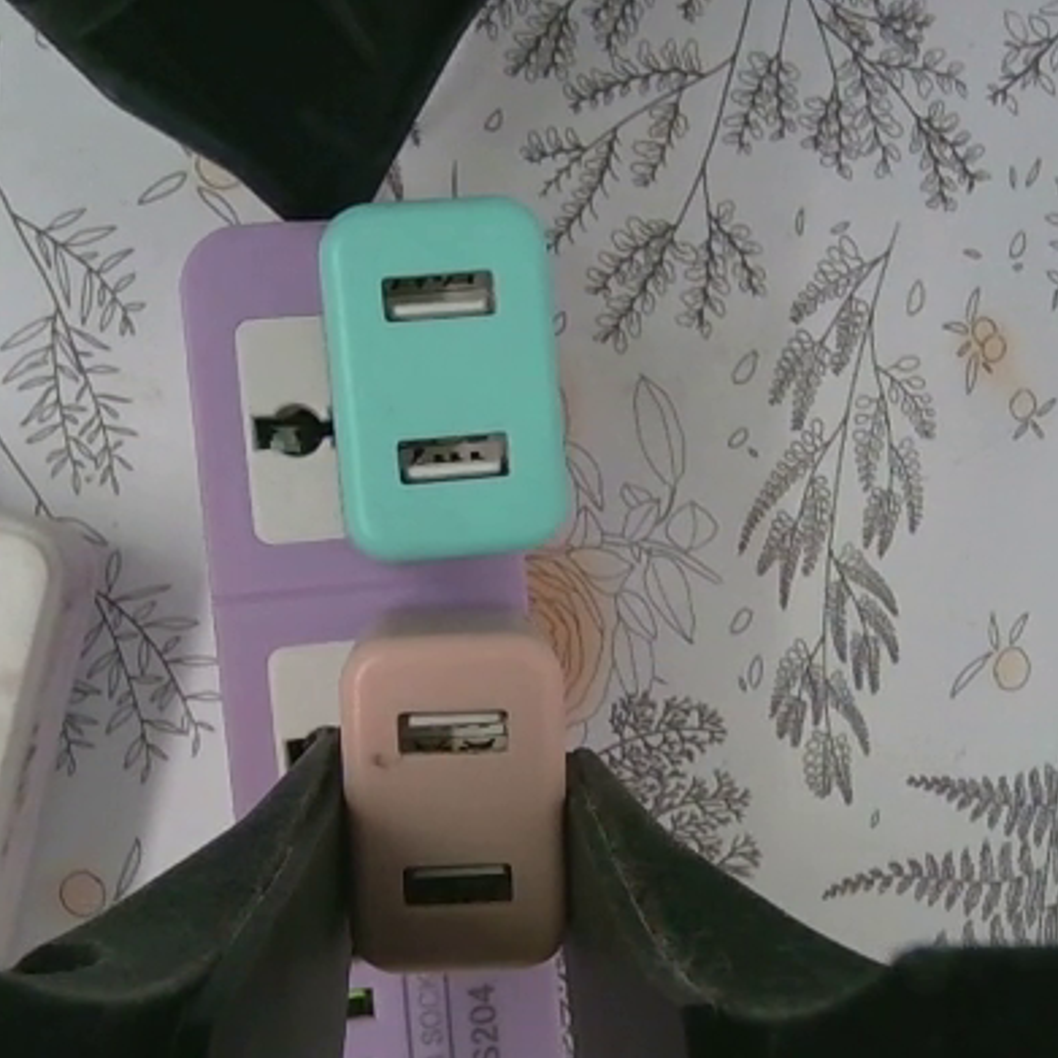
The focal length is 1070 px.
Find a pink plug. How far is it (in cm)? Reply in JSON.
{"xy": [455, 769], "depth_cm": 12.1}
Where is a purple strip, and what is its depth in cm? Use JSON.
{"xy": [253, 271], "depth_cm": 14.3}
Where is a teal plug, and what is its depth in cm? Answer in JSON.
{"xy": [442, 372], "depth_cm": 11.8}
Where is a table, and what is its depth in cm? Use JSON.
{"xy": [902, 396], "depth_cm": 20.6}
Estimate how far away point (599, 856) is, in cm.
10.1
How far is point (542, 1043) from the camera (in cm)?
16.7
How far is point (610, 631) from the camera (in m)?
0.202
